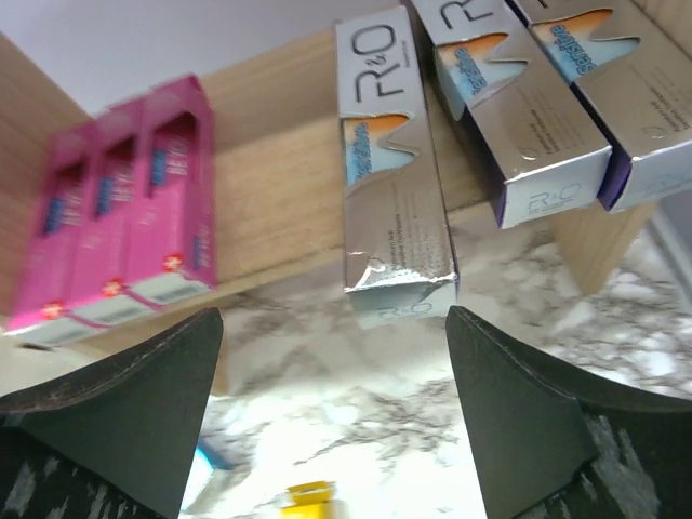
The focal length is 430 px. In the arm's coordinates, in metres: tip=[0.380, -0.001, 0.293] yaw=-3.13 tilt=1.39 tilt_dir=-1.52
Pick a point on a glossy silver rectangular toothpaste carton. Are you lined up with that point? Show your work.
Glossy silver rectangular toothpaste carton: at (402, 276)
Spot straight below the gripper: (415, 430)
Gap right in the image ≈ 0.023 m (as if seen from straight overhead; perspective puts the point's pixel left of the landing spot)
Gap up in the image ≈ 0.027 m
Image right, in the arm's axes = (cos(yaw), sin(yaw)) = (cos(-3.13), sin(-3.13)) = (-1.000, -0.012)
Image up, in the arm's axes = (-sin(yaw), cos(yaw)) = (0.012, -1.000)
Move = gap right · image right + gap up · image up = 0.023 · (-1.000, -0.012) + 0.027 · (0.012, -1.000) = (-0.023, -0.027) m
Target = tip + move = (0.380, -0.001) + (-0.023, -0.027) = (0.357, -0.028) m
Distance to move = √((-0.023)² + (-0.027)²) = 0.035 m
Lined up (within 0.02 m)? 0.035 ≥ 0.02, so no
